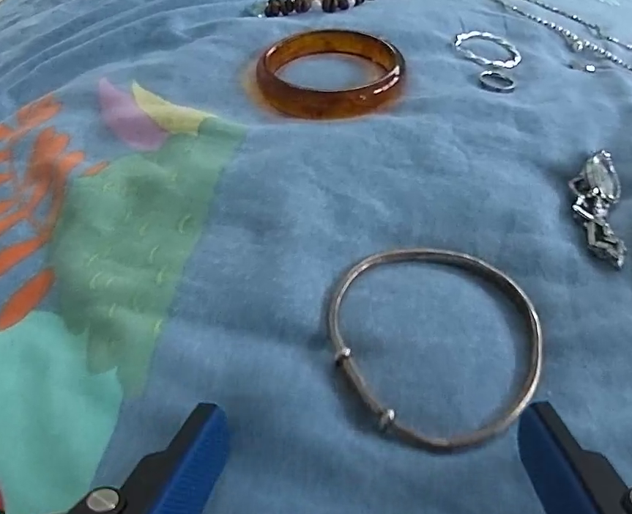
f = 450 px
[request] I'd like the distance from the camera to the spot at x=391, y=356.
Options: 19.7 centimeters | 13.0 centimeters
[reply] 13.0 centimeters
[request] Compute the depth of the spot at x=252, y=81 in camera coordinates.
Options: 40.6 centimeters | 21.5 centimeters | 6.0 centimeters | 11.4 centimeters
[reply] 21.5 centimeters
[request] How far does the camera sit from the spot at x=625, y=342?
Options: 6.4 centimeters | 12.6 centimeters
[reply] 12.6 centimeters
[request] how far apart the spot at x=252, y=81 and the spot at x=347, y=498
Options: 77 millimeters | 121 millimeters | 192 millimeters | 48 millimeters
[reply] 192 millimeters
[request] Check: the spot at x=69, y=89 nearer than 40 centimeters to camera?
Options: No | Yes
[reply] Yes
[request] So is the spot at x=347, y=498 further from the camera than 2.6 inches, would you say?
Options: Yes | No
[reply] Yes
